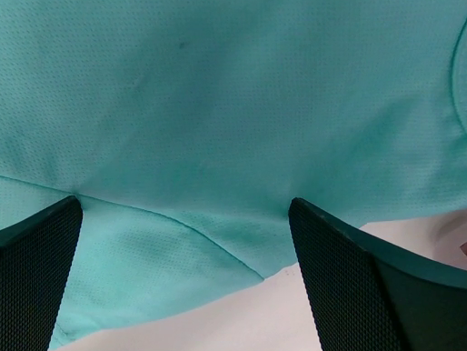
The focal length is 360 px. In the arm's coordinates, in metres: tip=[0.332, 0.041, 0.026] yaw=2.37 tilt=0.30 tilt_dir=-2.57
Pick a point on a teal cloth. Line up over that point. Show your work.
Teal cloth: at (189, 85)
Where the gripper would land: (181, 191)
Gap right in the picture ≈ 0.003 m
Gap up in the picture ≈ 0.048 m
Picture right, in the arm's axes = (cos(yaw), sin(yaw)) = (cos(2.37), sin(2.37)) = (-0.717, 0.697)
Picture up, in the arm's axes = (-sin(yaw), cos(yaw)) = (-0.697, -0.717)
Move = gap right * picture right + gap up * picture up = 0.003 * (-0.717, 0.697) + 0.048 * (-0.697, -0.717) = (-0.036, -0.032) m
Goal = tip + move = (0.332, 0.041) + (-0.036, -0.032) = (0.296, 0.009) m
Length of the move = sqrt((-0.036)^2 + (-0.032)^2) = 0.048 m
Lined up to begin with (within 0.02 m)? 0.048 >= 0.02, so no
